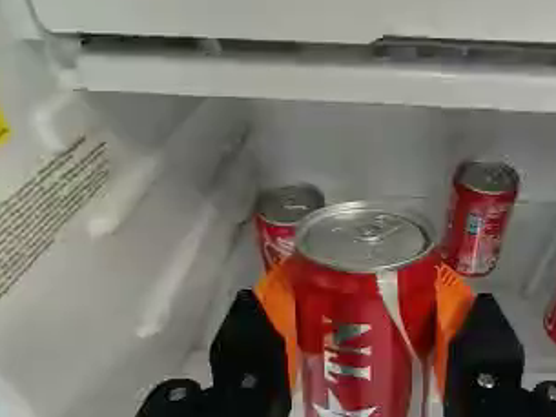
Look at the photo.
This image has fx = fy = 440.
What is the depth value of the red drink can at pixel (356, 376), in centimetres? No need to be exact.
16
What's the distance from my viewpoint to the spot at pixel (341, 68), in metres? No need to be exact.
0.18
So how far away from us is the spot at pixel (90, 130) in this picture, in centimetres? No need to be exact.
23
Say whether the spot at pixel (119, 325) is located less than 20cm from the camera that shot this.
no
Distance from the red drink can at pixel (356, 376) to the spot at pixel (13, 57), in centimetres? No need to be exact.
18
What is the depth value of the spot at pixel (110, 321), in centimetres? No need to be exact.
26
